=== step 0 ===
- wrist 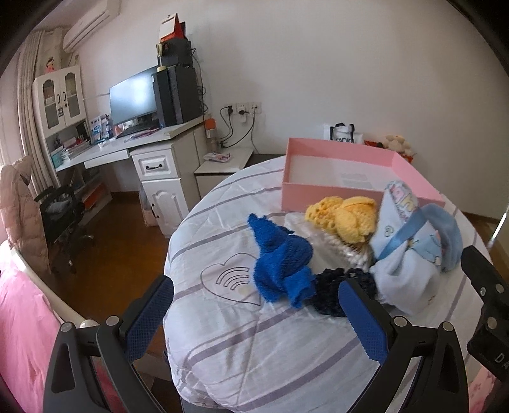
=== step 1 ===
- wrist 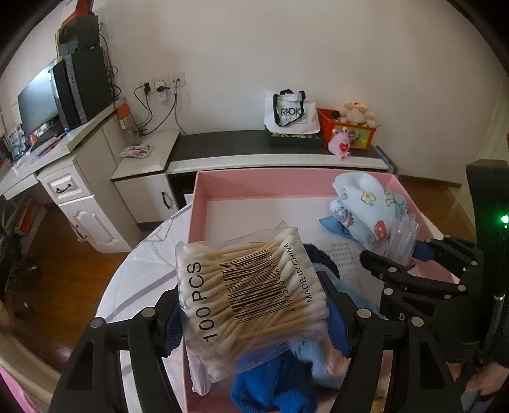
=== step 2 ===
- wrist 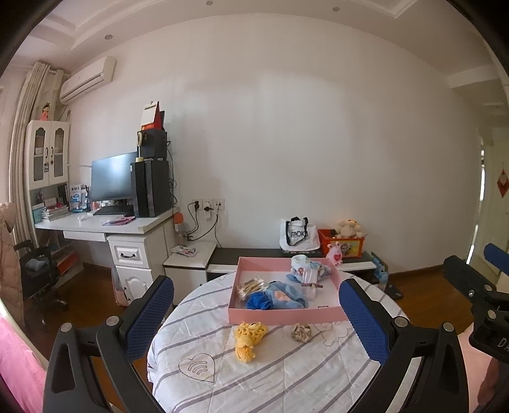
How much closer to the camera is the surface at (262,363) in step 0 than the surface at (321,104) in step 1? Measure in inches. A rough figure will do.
40 inches
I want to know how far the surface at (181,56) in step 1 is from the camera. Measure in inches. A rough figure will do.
about 35 inches
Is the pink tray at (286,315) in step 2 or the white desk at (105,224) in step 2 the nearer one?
the pink tray
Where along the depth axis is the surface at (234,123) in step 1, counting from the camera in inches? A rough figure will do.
about 51 inches
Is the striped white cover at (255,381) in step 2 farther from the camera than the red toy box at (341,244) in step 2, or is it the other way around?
the red toy box
